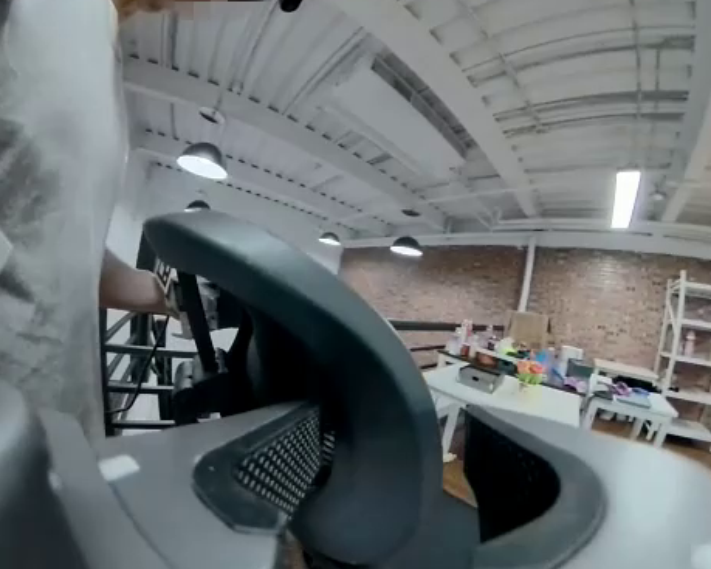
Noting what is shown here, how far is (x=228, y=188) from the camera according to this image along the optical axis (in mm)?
5429

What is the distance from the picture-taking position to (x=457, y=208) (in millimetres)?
4105

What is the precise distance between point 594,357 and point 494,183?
2.93 m

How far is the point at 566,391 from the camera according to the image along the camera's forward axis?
103.7 cm

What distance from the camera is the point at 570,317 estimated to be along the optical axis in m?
2.58

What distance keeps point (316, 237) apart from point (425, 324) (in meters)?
5.68

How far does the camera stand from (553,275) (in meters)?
2.88

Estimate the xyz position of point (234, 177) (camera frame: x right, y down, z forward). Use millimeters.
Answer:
(-2299, -1982, 4067)

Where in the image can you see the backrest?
[316, 368]

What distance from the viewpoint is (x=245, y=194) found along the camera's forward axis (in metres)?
5.68

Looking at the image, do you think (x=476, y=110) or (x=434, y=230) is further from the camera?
(x=434, y=230)

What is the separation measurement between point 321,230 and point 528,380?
6.60m

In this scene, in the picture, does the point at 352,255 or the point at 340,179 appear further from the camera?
the point at 352,255

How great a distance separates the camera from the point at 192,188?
497.5 cm

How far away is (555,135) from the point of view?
159.9 centimetres

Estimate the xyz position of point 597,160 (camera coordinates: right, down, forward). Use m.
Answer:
(2.561, -1.423, 1.570)

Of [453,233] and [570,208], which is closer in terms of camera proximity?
[570,208]

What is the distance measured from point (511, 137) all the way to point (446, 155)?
749 millimetres
